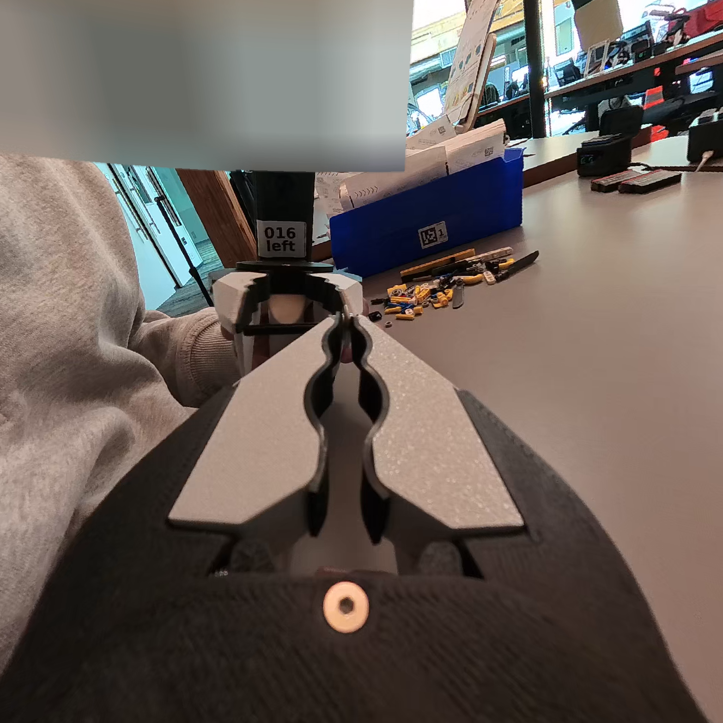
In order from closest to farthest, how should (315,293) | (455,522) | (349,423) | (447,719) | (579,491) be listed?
1. (447,719)
2. (455,522)
3. (579,491)
4. (315,293)
5. (349,423)

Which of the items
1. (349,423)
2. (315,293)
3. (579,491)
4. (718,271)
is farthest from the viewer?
(718,271)

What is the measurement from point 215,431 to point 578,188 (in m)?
0.73

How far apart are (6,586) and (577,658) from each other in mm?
150

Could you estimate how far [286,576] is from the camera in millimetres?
54

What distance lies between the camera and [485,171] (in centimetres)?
50.4

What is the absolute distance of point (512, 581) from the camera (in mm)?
58

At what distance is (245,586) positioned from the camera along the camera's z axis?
0.05 metres

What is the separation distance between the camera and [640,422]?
0.21 metres

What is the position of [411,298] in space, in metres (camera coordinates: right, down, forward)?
(0.058, -0.076, 0.439)

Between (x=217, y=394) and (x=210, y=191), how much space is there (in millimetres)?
1924

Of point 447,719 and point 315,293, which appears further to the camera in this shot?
point 315,293

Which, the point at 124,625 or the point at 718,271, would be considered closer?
the point at 124,625

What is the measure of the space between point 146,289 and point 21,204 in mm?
4900

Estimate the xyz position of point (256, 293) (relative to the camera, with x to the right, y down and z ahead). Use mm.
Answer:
(-56, -37, 196)

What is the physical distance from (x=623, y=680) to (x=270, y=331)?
14.2 cm

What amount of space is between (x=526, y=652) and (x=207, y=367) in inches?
13.37

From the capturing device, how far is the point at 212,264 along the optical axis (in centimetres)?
474.3

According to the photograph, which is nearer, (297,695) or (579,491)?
(297,695)

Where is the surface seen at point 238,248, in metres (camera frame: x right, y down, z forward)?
(-0.628, -0.580, 1.850)

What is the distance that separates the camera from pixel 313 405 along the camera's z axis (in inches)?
3.80

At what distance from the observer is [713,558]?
0.15 meters

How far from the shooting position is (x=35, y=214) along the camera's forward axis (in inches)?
8.10
